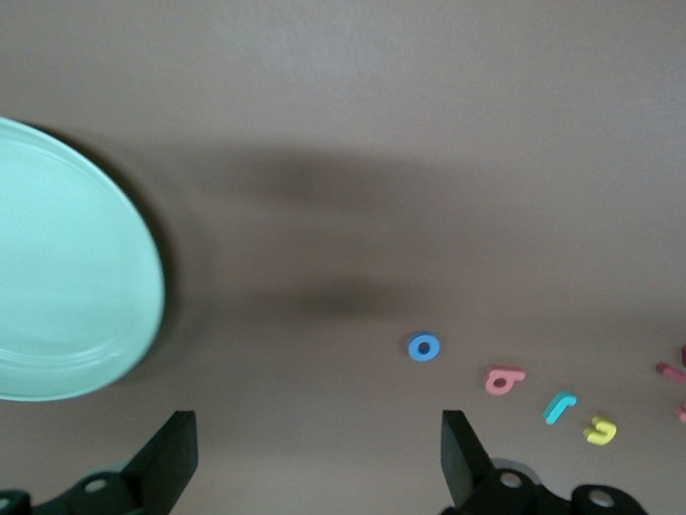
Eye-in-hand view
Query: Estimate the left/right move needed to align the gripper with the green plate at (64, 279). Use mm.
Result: Looks like 192 millimeters left.
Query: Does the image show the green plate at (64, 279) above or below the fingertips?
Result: The green plate at (64, 279) appears above the fingertips in the image.
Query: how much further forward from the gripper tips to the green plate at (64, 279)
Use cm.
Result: Still 13.5 centimeters.
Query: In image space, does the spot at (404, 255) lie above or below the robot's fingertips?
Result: In the image, the spot at (404, 255) is above the robot's fingertips.
